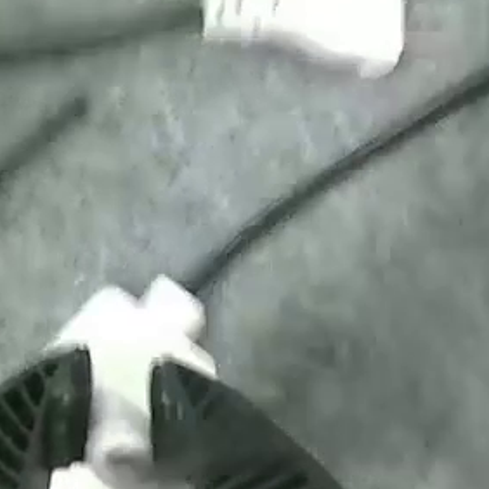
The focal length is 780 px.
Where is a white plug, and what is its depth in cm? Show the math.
Position in the image: (337, 9)
Endpoints: (203, 8), (403, 8)
Apparent size = 403 − 203 = 200 px
True size ≈ 3.9 cm
Distance = focal length × true size ÷ apparent size = 780 × 3.9 ÷ 200 = 15.2 cm
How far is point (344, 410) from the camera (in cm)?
15.6
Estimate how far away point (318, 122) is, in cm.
15.3
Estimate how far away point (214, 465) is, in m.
0.104
